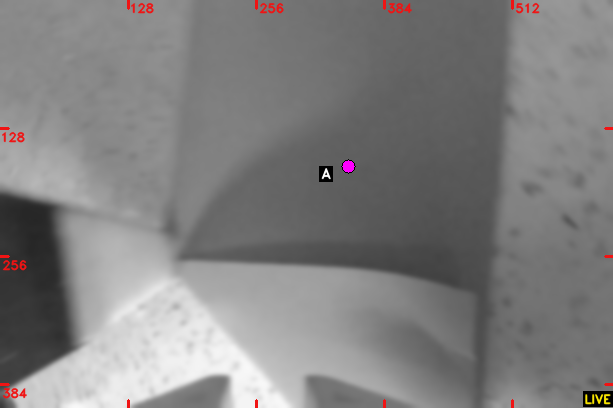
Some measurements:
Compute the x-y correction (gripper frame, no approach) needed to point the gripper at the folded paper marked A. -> Right by 0.027 metres, then up by 0.030 metres
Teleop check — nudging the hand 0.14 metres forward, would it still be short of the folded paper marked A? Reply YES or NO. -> NO
